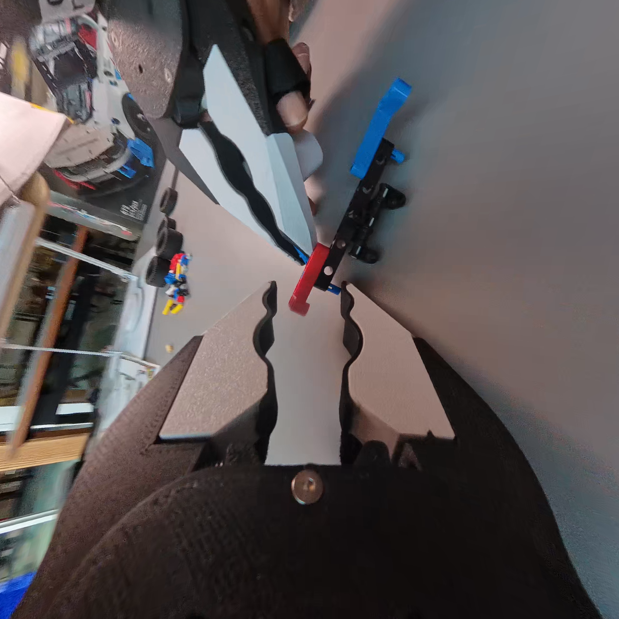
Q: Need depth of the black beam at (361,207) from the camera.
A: 0.139 metres
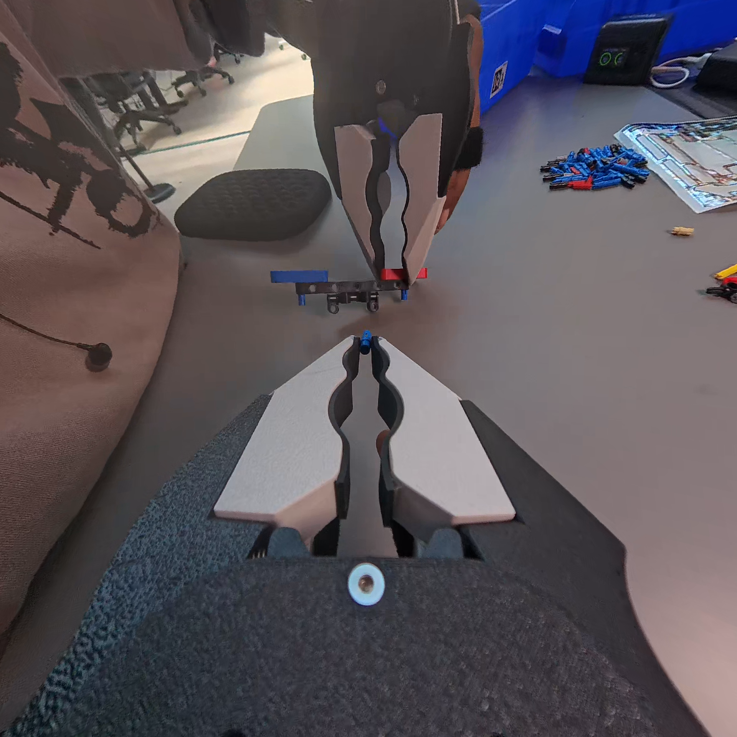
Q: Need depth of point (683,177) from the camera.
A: 0.283 metres
